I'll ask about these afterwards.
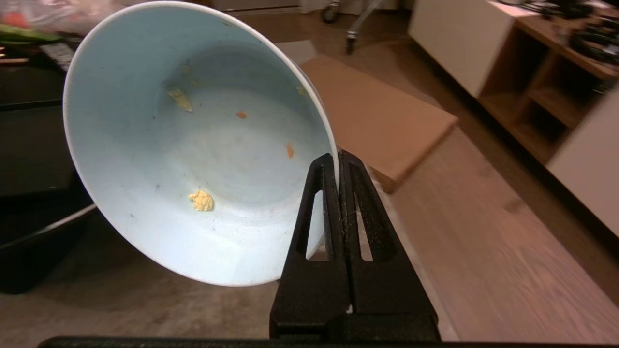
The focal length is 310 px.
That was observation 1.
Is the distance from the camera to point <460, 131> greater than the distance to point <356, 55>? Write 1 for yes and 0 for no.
0

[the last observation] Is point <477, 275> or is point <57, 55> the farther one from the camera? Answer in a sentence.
Point <477, 275>, it's more distant.

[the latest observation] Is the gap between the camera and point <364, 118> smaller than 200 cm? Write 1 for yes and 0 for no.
1

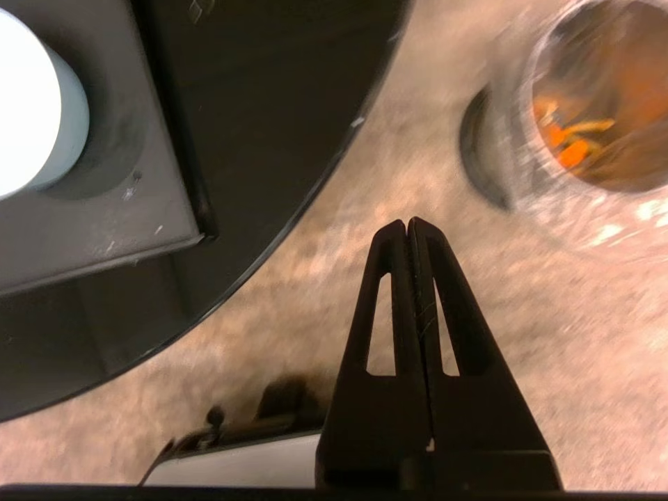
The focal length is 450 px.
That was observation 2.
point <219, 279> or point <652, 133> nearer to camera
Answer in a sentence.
Point <219, 279> is in front.

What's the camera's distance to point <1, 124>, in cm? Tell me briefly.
Roughly 33.4 cm from the viewpoint.

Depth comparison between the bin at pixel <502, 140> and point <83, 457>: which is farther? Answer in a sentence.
Point <83, 457> is the more distant one.

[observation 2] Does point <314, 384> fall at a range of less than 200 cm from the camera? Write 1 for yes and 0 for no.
1

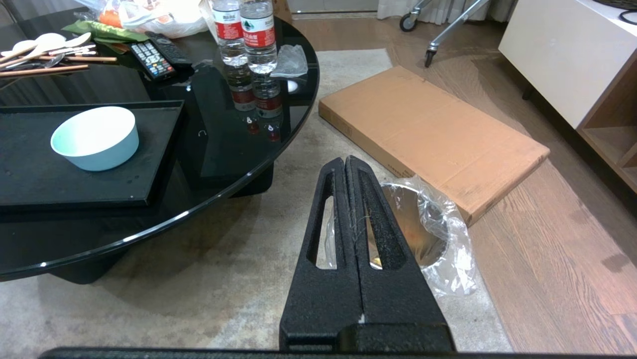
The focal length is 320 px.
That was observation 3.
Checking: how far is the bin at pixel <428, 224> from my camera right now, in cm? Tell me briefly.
Depth: 59.9 cm.

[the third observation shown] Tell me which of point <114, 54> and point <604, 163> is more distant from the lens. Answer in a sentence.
Point <604, 163> is the more distant one.

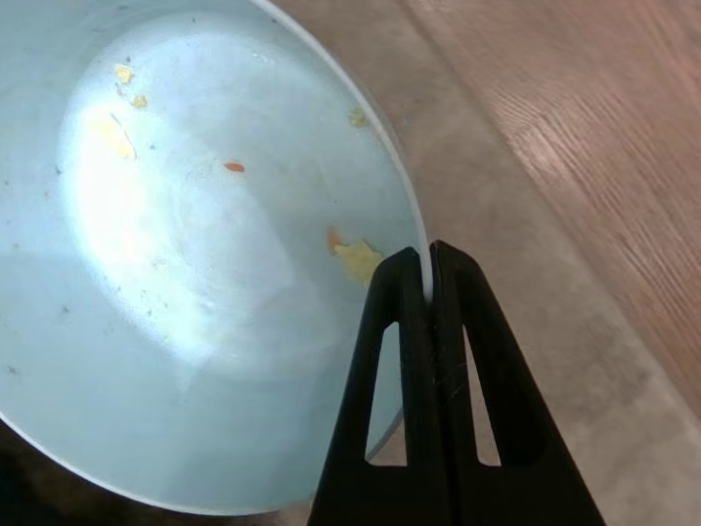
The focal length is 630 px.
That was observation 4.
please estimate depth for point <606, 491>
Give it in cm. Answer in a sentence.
It's about 69.0 cm away.

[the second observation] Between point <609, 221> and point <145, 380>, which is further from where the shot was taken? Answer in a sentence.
Point <145, 380> is the farther one.

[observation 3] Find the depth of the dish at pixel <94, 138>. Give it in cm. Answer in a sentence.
I'd say 53.4 cm.

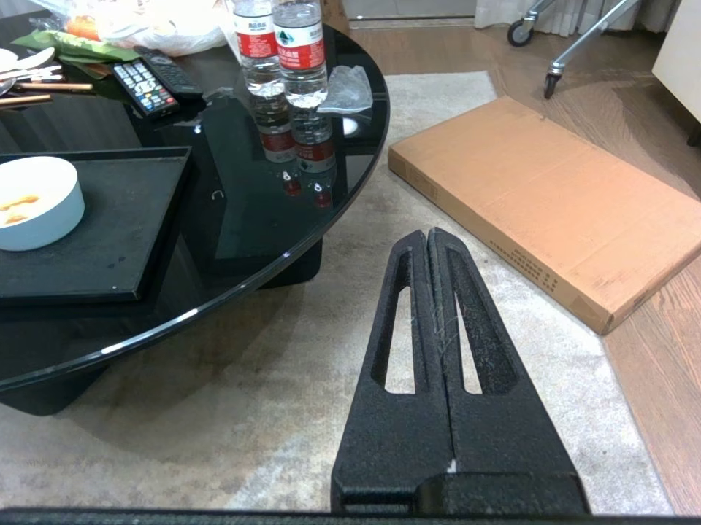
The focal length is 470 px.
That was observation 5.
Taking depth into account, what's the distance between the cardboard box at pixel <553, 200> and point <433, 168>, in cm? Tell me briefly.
Looks like 30.3 cm.

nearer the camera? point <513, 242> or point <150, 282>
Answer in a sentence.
Point <150, 282> sits closer.

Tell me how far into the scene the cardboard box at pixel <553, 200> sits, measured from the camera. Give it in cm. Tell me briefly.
107.3 cm, roughly.

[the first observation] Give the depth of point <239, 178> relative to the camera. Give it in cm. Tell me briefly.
Roughly 20.1 cm.

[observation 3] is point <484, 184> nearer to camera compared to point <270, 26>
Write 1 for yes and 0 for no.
0

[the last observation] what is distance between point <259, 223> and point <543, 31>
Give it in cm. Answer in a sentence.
The distance is about 174.8 cm.

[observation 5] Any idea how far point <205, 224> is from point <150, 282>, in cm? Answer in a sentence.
I'd say 9.5 cm.

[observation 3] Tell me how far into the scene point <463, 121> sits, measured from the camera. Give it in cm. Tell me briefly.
115.9 cm from the camera.

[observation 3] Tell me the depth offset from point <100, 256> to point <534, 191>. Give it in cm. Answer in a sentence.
Point <534, 191> sits 62.3 cm further back.

